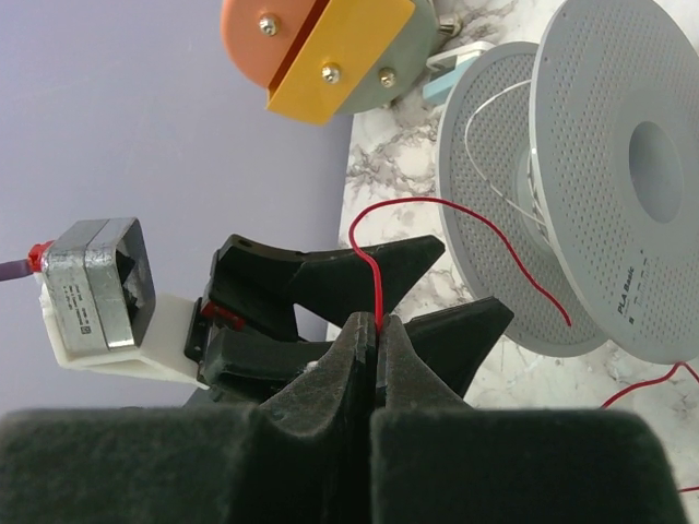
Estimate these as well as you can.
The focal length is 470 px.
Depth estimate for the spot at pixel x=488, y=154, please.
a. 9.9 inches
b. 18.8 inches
a
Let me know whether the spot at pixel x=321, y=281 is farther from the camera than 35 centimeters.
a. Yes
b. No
b
